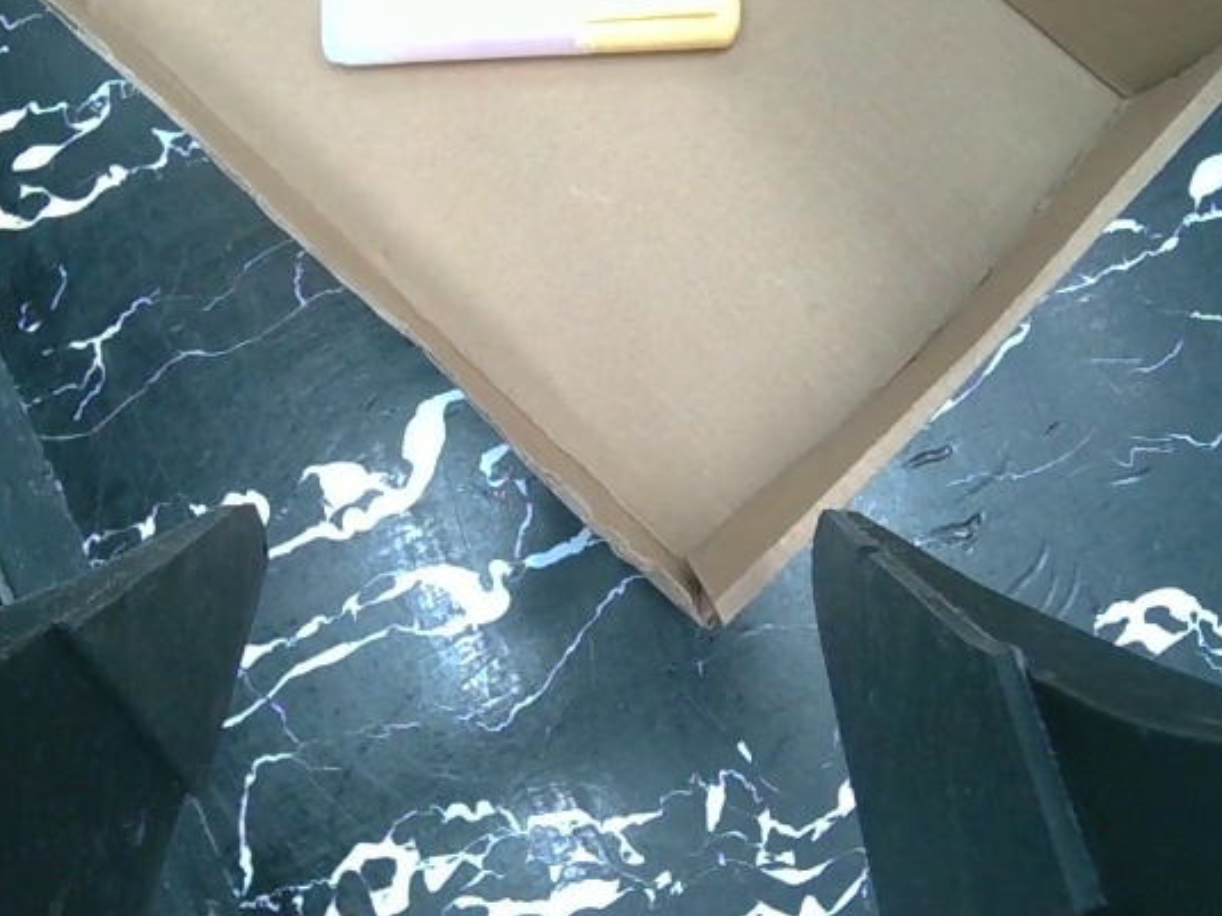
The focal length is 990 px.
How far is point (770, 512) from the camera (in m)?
0.248
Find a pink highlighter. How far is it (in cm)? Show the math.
Position in the image: (649, 5)
Edges: (322, 23), (739, 3)
Apparent size = √((739 - 322)² + (23 - 3)²) = 417 px
Physical size ≈ 11.8 cm
Depth = focal length × physical size / apparent size = 990 × 11.8 / 417 = 28.0 cm
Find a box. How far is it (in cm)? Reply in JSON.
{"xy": [711, 250], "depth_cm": 27.9}
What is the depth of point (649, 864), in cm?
27.1
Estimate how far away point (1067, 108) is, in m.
0.275
